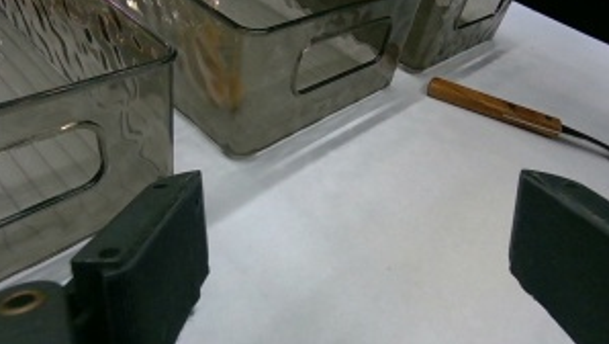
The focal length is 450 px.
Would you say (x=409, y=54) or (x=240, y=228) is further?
(x=409, y=54)

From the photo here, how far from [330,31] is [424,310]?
14.3 cm

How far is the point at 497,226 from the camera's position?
241 mm

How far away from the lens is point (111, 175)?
177 mm

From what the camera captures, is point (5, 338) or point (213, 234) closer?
point (5, 338)

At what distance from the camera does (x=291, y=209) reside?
0.225 m

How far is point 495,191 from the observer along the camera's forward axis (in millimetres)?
262

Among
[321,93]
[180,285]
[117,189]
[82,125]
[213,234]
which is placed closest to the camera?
[180,285]

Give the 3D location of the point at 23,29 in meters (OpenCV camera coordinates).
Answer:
(-0.176, -0.089, 0.284)

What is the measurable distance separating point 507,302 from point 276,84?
0.501 ft

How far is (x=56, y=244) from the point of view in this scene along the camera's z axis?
178mm

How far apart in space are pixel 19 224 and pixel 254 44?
113 mm

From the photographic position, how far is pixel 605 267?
7.2 centimetres

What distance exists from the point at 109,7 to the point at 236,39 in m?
0.055

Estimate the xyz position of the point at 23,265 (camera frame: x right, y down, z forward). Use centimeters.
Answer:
(-10.6, 3.5, 17.1)

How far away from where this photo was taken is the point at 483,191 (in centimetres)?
26.0

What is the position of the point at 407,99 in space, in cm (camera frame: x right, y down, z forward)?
(7.6, -5.3, 32.2)

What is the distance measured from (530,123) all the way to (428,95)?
0.075m

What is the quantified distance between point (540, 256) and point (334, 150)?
18.1cm

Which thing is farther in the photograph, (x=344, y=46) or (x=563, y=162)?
(x=344, y=46)

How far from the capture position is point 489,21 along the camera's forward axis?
39.2 centimetres

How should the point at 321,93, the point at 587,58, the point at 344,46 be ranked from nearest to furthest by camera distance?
the point at 321,93 < the point at 344,46 < the point at 587,58

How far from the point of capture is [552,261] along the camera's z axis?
85 millimetres
